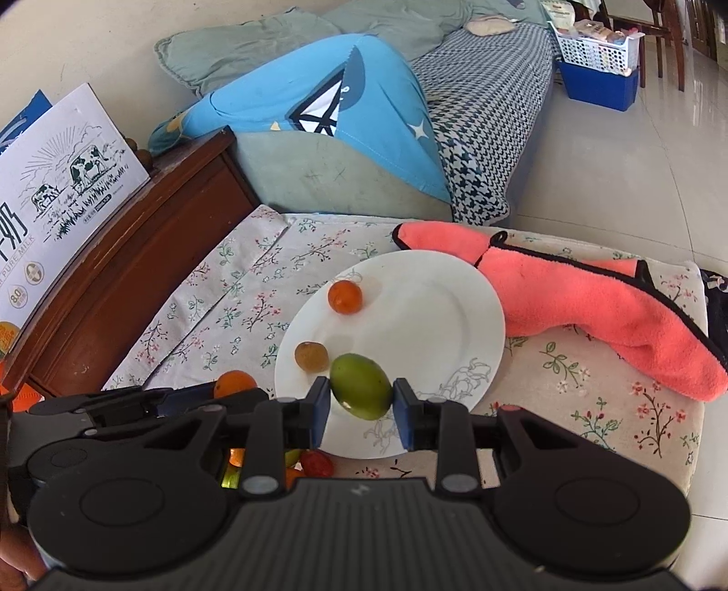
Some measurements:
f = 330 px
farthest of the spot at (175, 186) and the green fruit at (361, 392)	spot at (175, 186)
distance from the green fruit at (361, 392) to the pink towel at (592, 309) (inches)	7.1
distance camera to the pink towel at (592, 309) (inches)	7.9
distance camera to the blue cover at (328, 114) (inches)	13.6
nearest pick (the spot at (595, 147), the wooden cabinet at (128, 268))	wooden cabinet at (128, 268)
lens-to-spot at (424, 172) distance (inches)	14.3
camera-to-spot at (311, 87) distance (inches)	12.7
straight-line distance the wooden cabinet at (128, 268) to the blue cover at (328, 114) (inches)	12.9
